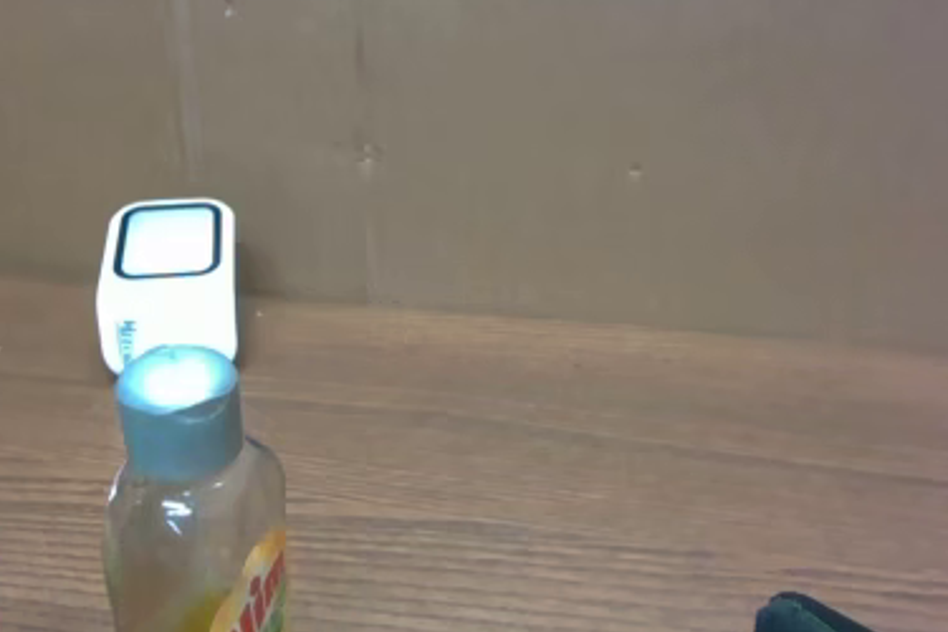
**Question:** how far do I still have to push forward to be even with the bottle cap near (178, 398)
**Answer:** Still 105 millimetres.

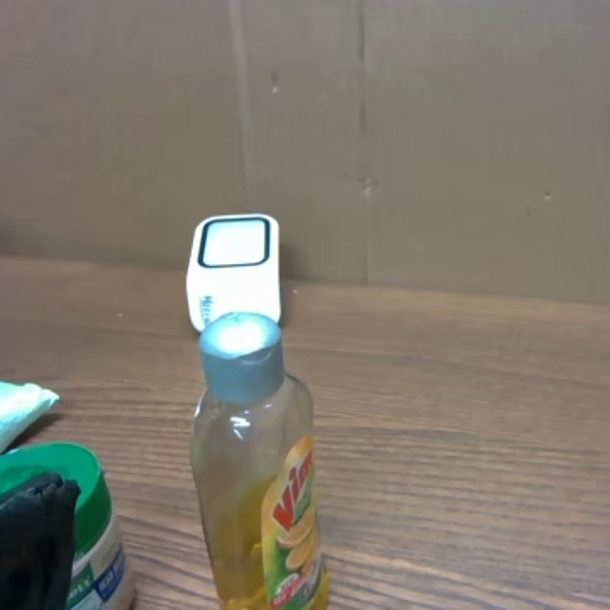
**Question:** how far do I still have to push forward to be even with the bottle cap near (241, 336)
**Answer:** Still 110 millimetres.

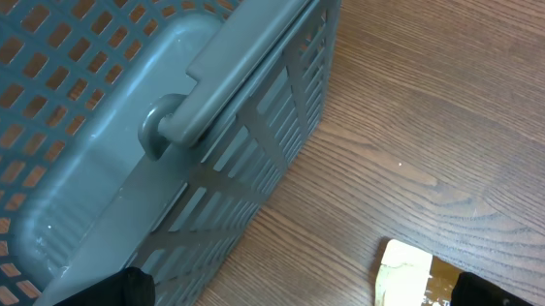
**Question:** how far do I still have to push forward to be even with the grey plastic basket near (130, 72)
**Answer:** Still 327 millimetres.

